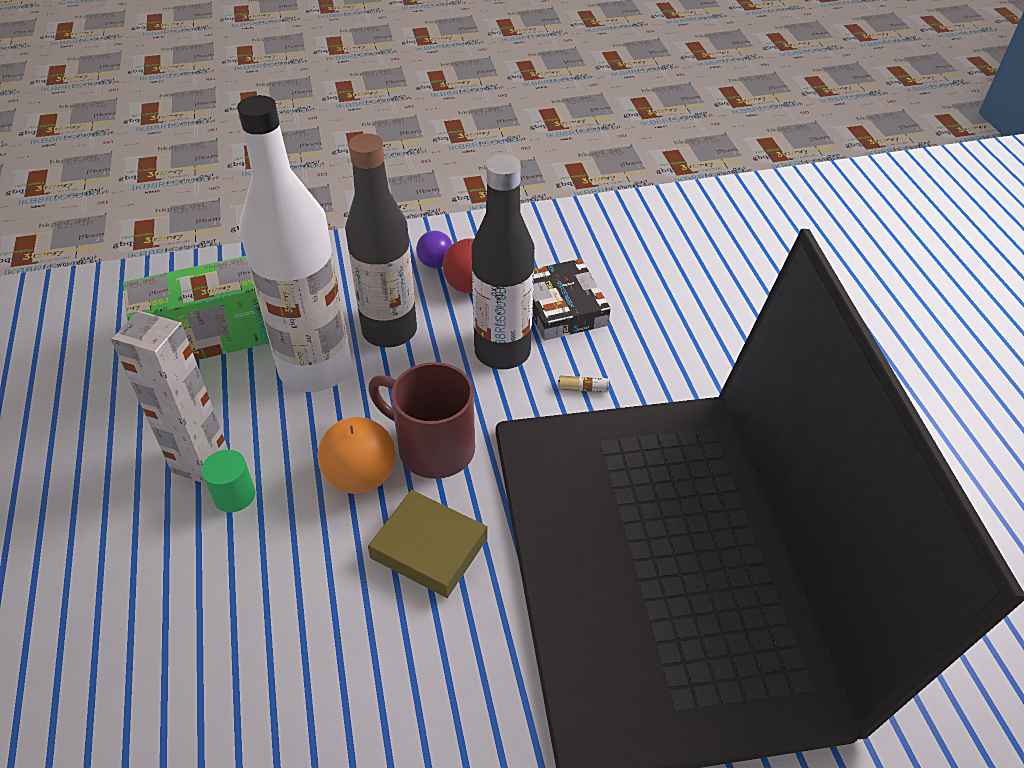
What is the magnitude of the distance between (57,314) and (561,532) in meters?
0.61

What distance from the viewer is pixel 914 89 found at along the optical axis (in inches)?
102.30

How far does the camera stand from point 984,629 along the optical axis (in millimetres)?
550

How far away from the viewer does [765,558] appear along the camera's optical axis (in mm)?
774

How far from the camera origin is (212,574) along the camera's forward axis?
77.1 centimetres

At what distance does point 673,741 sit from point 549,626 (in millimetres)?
128

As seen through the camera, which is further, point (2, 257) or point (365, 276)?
point (2, 257)

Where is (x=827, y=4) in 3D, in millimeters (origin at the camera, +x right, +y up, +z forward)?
(1034, 1243, 2946)

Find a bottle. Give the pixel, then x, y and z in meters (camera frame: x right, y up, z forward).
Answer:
(379,250), at (-0.126, 0.127, 0.855)

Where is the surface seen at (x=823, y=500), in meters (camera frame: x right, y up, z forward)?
(0.248, -0.093, 0.715)

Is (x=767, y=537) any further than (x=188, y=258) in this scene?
No

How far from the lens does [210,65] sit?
8.677ft

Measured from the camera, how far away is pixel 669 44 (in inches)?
108.58

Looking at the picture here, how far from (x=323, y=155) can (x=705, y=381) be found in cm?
168.9

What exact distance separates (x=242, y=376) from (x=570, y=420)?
34.0cm

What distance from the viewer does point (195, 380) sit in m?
0.76

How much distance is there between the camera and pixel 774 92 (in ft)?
8.46

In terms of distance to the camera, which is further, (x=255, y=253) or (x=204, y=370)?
(x=204, y=370)
